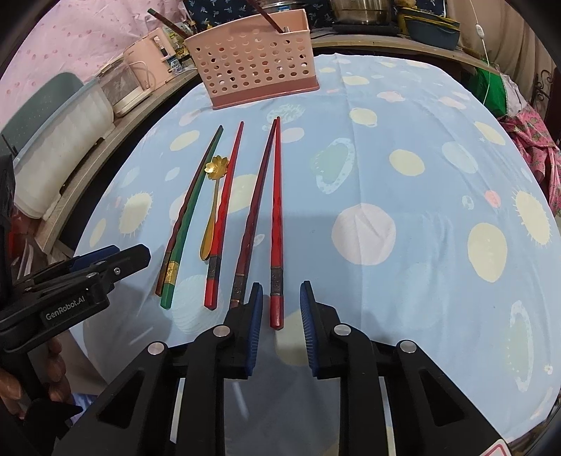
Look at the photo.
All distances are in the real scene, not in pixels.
the spot at (116,156) to the spot at (419,98) straight line = 596 mm
the spot at (445,127) distance from viewpoint = 178 mm
camera-nearest of the spot at (446,188) and the spot at (410,70) = The spot at (446,188)
depth at the spot at (116,156) = 365 mm
far object the spot at (401,310) vs the spot at (378,90) = The spot at (378,90)
the spot at (419,98) camera distance = 220 mm
